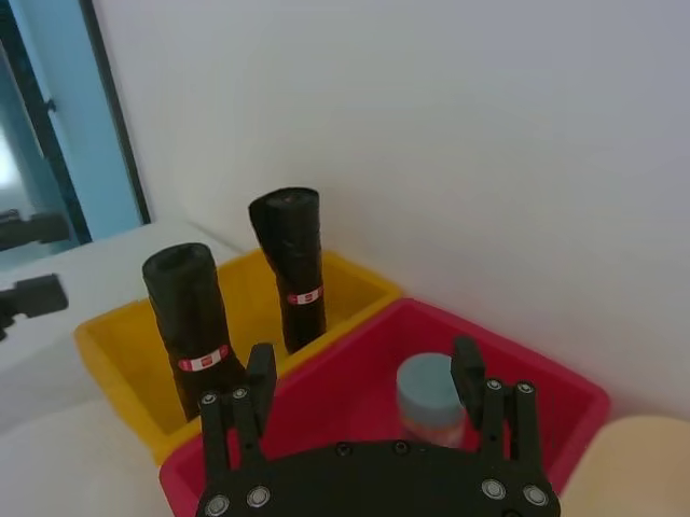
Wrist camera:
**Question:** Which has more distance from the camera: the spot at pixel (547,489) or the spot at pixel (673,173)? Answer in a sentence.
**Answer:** My answer is the spot at pixel (673,173).

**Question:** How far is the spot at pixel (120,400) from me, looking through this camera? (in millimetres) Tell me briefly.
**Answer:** Roughly 283 millimeters from the viewpoint.

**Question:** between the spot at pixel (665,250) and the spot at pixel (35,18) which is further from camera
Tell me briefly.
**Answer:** Probably the spot at pixel (35,18).

